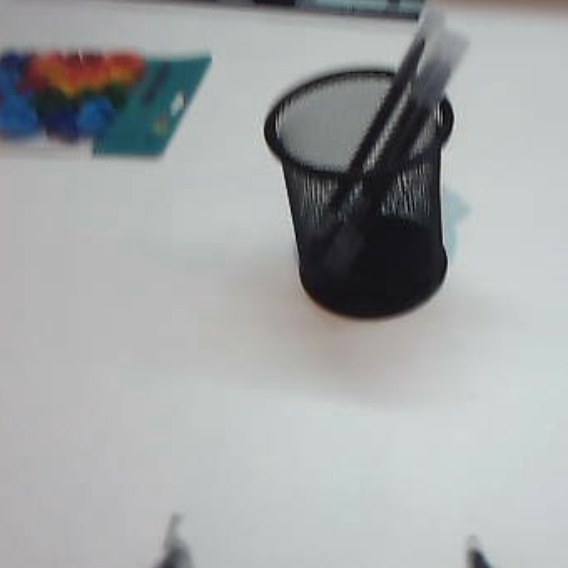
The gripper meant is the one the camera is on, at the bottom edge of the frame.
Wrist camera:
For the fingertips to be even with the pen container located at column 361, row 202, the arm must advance 251 millimetres.
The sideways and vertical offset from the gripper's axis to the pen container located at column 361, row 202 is 12 millimetres to the left and 76 millimetres down.
